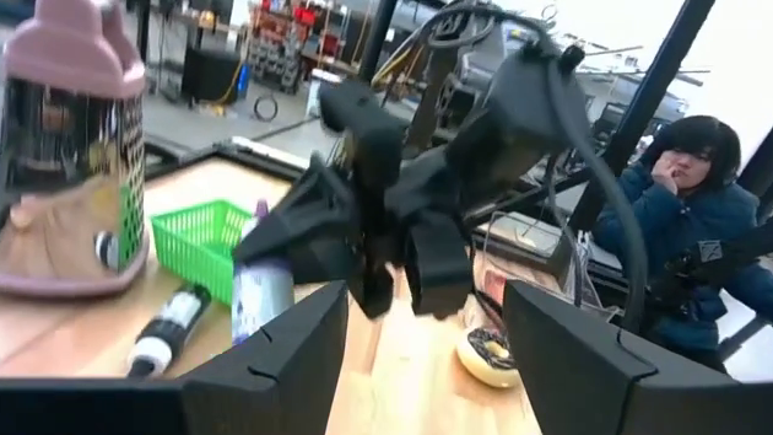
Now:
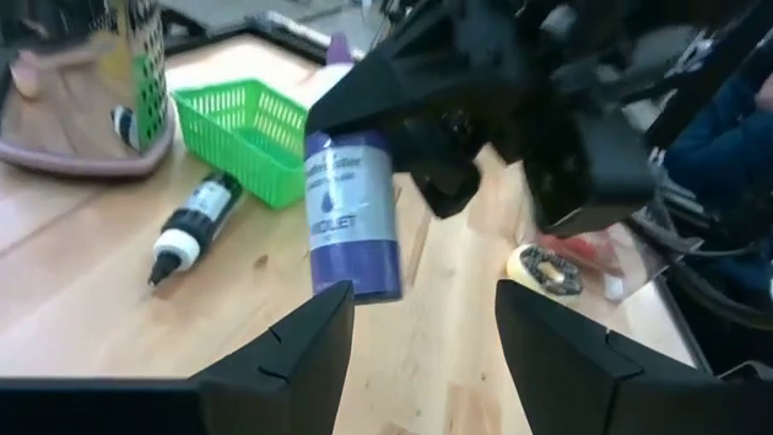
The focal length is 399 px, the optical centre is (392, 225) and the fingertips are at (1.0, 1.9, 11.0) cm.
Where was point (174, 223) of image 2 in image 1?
[149, 332]
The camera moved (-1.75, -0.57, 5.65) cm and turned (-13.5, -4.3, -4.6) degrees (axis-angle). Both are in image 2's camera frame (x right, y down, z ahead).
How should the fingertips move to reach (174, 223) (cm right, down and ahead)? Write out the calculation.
In image 1: (149, 332)
Lens distortion: small, but the point shifts too little to triangulate reliably
Depth by eye ~ 27.8 cm
Right of the camera = (x - centre x) * depth / focal length = (174 - 392) * 27.8 / 399 = -15.2 cm
Down from the camera = (y - centre y) * depth / focal length = (223 - 225) * 27.8 / 399 = -0.1 cm
Offset = (right, down, depth) - fingertips = (-15.2, -0.1, 27.8) - (1.0, 1.9, 11.0) = (-16.2, -2.0, 16.8) cm
Between the fingers? no
